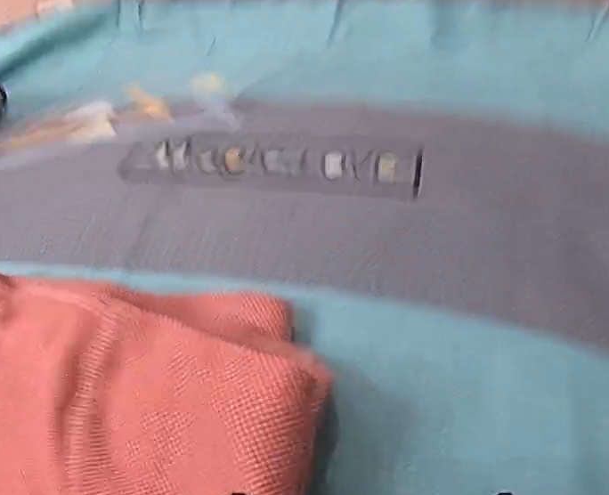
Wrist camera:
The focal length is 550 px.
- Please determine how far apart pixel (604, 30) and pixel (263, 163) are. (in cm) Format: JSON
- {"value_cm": 34.4}
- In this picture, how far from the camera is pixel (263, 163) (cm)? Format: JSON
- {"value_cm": 28.0}
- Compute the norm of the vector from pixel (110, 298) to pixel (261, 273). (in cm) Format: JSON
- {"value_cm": 6.4}
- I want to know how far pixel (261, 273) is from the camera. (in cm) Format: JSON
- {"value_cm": 23.1}
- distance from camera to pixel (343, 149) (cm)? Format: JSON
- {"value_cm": 28.1}
